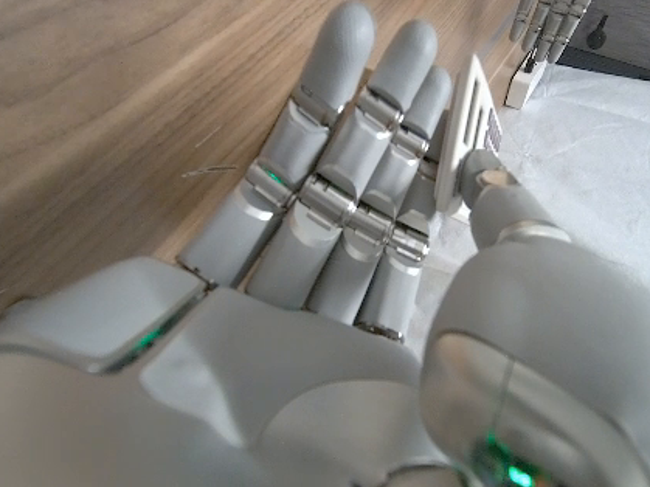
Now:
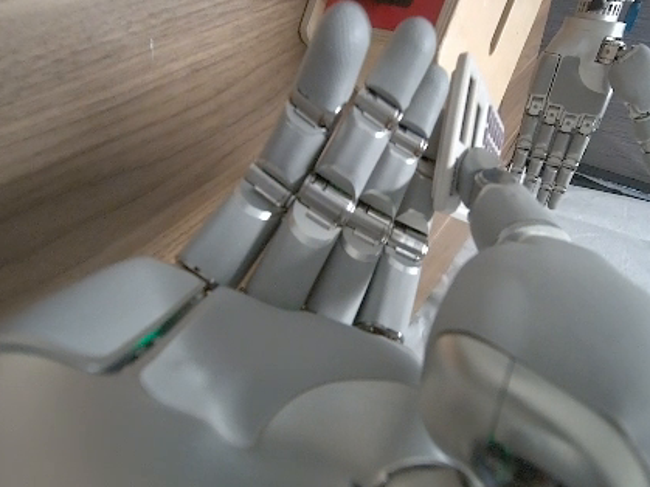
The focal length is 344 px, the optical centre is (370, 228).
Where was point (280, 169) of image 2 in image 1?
moved
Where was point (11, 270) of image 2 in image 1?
[25, 113]
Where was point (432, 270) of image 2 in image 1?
hidden
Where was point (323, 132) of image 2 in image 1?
moved
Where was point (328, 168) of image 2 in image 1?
moved
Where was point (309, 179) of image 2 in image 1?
moved
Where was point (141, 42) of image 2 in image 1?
out of view
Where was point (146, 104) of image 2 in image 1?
out of view
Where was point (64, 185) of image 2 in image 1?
out of view
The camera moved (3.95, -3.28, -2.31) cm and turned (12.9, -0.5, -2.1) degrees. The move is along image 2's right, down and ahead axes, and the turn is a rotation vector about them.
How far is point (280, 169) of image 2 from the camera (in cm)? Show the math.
In image 1: it moved, so can't triangulate
Depth by eye ≈ 9.4 cm
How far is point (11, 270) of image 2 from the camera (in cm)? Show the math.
In image 1: (25, 113)
Lens distortion: small, but non-square pixels can throw off triangulation
Depth by eye ≈ 16.1 cm
